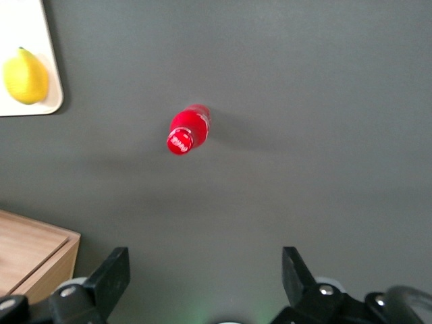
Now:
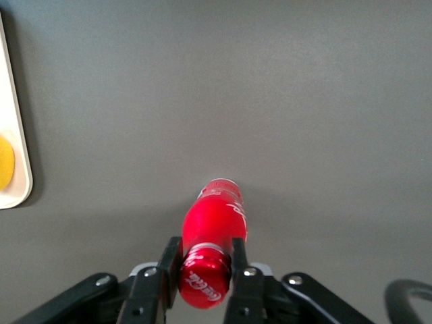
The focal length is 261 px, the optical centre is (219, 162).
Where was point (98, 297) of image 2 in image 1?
on the gripper
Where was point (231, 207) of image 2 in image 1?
[199, 116]
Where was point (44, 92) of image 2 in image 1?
[69, 27]
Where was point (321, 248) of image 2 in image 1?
[262, 156]
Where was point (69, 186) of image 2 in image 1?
[90, 101]
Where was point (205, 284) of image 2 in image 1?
[180, 142]
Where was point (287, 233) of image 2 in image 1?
[240, 145]
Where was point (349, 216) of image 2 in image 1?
[282, 136]
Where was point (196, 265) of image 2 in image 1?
[174, 133]
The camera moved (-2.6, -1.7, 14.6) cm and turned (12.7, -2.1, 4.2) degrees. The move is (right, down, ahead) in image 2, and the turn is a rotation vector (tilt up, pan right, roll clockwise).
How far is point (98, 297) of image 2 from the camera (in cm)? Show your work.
Match in image 1: it moves with the camera, so can't triangulate
Depth: about 9.9 cm
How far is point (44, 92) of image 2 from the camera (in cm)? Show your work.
Match in image 1: (69, 27)
Lens distortion: small
With the camera's turn undone = (69, 27) rotated by (-12.7, 2.1, -4.2) degrees = (86, 105)
Shift in x = 86 - 44 = 42 px
Pixels from centre = 86 - 219 = -133 px
Depth = (focal length * move right - pixels from centre * move ahead) / shift = (261 * (-2.6) - (-133) * 14.6) / 42 = (-678.6 - (-1941.8)) / 42 = 1263.2 / 42 = 30.1 cm
